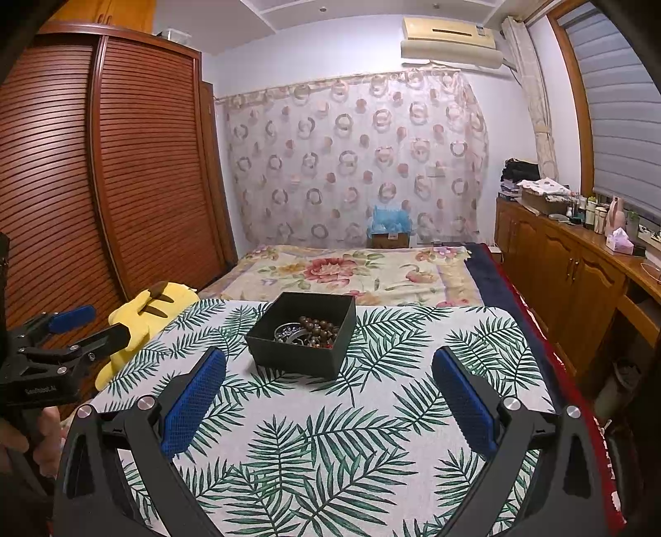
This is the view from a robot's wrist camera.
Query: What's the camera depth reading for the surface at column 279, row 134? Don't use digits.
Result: one hundred ninety-six centimetres
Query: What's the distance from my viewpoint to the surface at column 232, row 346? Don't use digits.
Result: forty centimetres
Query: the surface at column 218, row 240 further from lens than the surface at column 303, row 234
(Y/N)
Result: N
